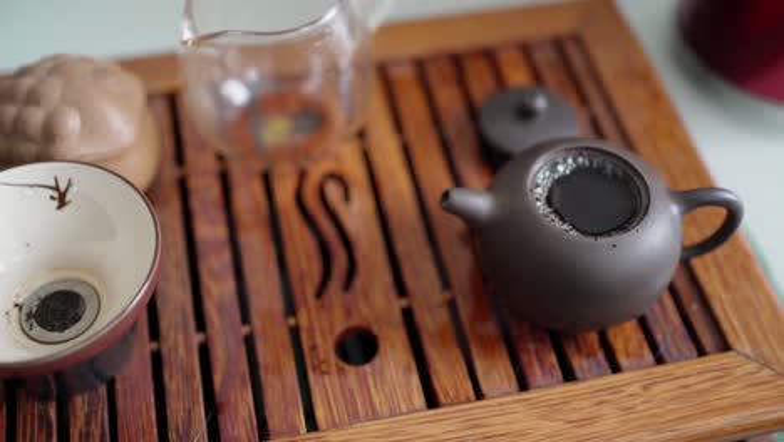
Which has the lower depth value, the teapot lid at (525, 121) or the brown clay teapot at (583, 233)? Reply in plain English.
It looks like the brown clay teapot is nearer.
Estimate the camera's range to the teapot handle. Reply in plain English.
The depth is 609 mm.
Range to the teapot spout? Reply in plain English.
Looks like 609 mm.
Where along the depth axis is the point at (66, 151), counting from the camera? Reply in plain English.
The depth is 625 mm.
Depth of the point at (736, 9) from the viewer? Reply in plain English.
About 720 mm.
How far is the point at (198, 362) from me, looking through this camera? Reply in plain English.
I'd estimate 632 mm.
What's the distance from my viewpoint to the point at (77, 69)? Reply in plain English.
The point at (77, 69) sits about 641 mm away.
